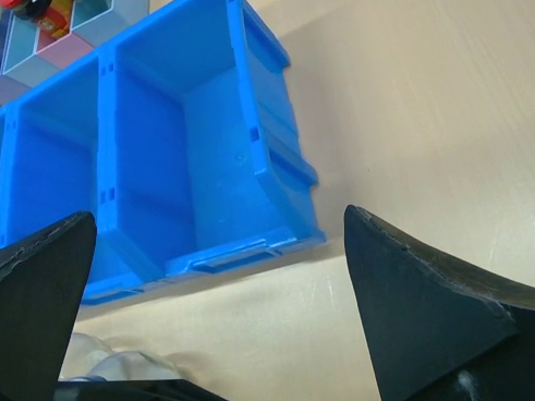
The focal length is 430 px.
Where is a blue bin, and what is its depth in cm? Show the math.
Position in the image: (199, 149)
Endpoints: (76, 62), (138, 295)
Size in pixels = sqrt((138 - 76)^2 + (295 - 62)^2) = 241 px
Physical size: about 24.5 cm
Distance from the camera = focal length * physical size / size in pixels = 430 * 24.5 / 241 = 43.7 cm
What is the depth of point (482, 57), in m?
0.345
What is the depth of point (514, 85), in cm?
32.6
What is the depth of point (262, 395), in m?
0.353
